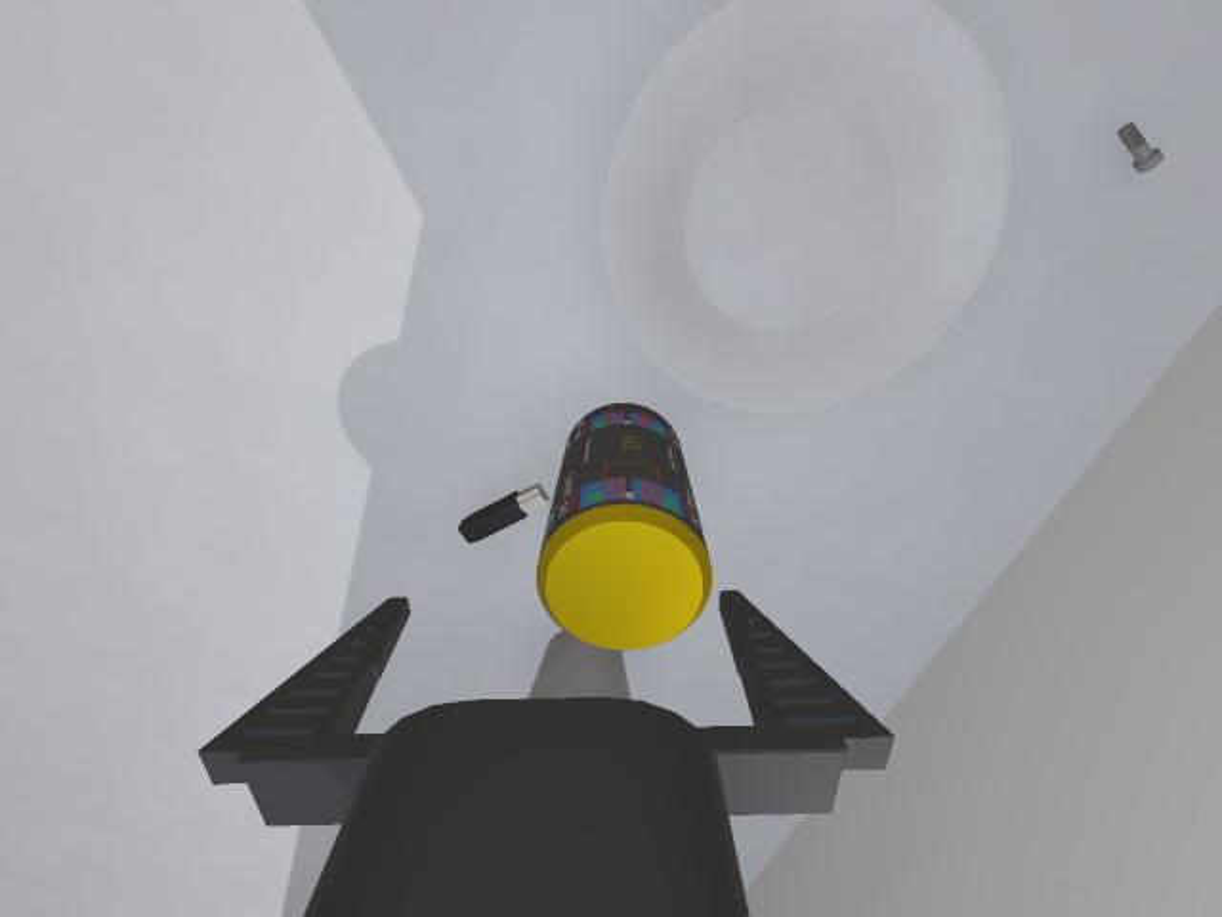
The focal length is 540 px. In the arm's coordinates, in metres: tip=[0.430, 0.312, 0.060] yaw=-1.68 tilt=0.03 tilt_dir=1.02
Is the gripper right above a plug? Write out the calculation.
Plug: at (503, 512)
Going straight down, the gripper lands at: (576, 521)
Offset right in the image: about -0.052 m
Offset up in the image: about -0.057 m
Image right, in the arm's axes = (cos(yaw), sin(yaw)) = (cos(-1.68), sin(-1.68)) = (-0.109, -0.994)
Image up, in the arm's axes = (-sin(yaw), cos(yaw)) = (0.994, -0.109)
Move = offset right * image right + offset up * image up = -0.052 * (-0.109, -0.994) + (-0.057) * (0.994, -0.109) = (-0.051, 0.058) m
Goal = tip + move = (0.430, 0.312) + (-0.051, 0.058) = (0.379, 0.370) m
Length of the move = sqrt((-0.051)^2 + 0.058^2) = 0.077 m
Lined up (within 0.02 m)? 0.077 >= 0.02, so no
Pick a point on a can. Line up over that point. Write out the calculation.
Can: at (623, 533)
Going straight down, the gripper lands at: (576, 521)
Offset right in the image: about 0.016 m
Offset up in the image: about -0.003 m
Image right, in the arm's axes = (cos(yaw), sin(yaw)) = (cos(-1.68), sin(-1.68)) = (-0.109, -0.994)
Image up, in the arm's axes = (-sin(yaw), cos(yaw)) = (0.994, -0.109)
Move = offset right * image right + offset up * image up = 0.016 * (-0.109, -0.994) + (-0.003) * (0.994, -0.109) = (-0.005, -0.016) m
Goal = tip + move = (0.430, 0.312) + (-0.005, -0.016) = (0.425, 0.296) m
Length of the move = sqrt((-0.005)^2 + (-0.016)^2) = 0.017 m
Lined up before moving (within 0.02 m)? 0.017 < 0.02, so yes
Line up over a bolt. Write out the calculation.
Bolt: at (1140, 149)
Going straight down, the gripper lands at: (576, 521)
Offset right in the image: about 0.245 m
Offset up in the image: about 0.122 m
Image right, in the arm's axes = (cos(yaw), sin(yaw)) = (cos(-1.68), sin(-1.68)) = (-0.109, -0.994)
Image up, in the arm's axes = (-sin(yaw), cos(yaw)) = (0.994, -0.109)
Move = offset right * image right + offset up * image up = 0.245 * (-0.109, -0.994) + 0.122 * (0.994, -0.109) = (0.095, -0.257) m
Goal = tip + move = (0.430, 0.312) + (0.095, -0.257) = (0.525, 0.055) m
Length of the move = sqrt(0.095^2 + (-0.257)^2) = 0.274 m
Lined up before moving (within 0.02 m)? 0.274 >= 0.02, so no
